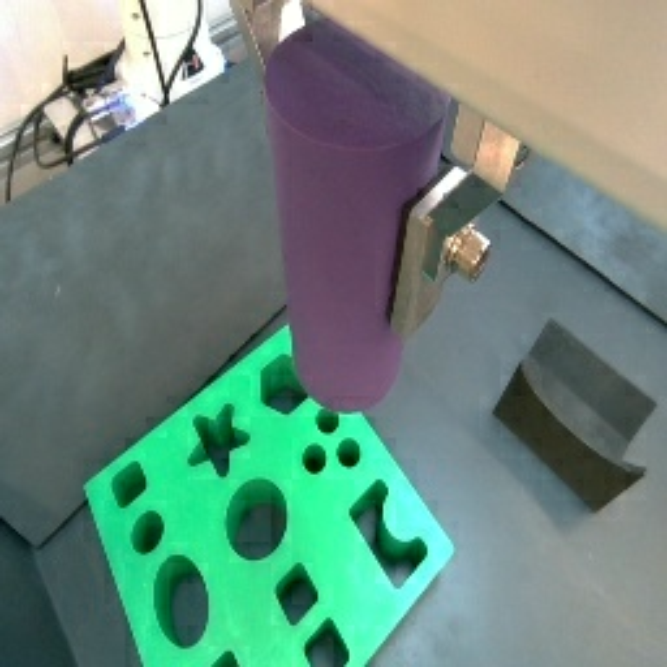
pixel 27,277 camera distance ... 36.0cm
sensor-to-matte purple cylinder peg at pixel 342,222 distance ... 10.8cm
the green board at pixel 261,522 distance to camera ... 38.2cm
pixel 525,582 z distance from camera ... 37.4cm
